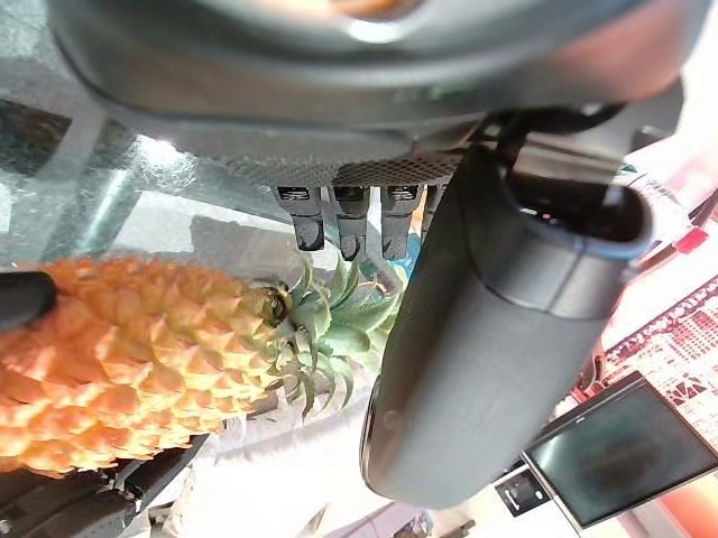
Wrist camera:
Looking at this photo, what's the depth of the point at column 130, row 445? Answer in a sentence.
From where the picture was taken, the point at column 130, row 445 is about 4.4in away.
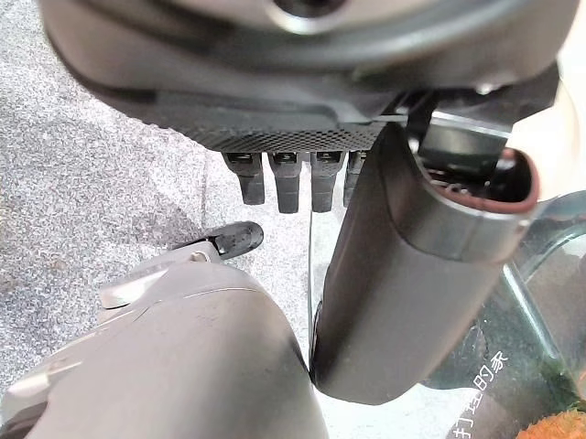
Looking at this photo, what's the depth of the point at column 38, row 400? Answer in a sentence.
From where the picture was taken, the point at column 38, row 400 is about 3.1in away.
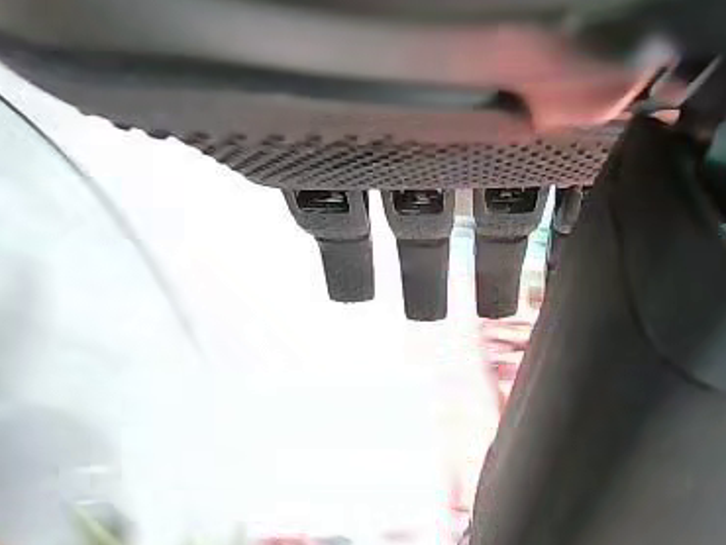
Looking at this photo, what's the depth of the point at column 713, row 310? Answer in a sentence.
From where the picture was taken, the point at column 713, row 310 is about 1.9in away.
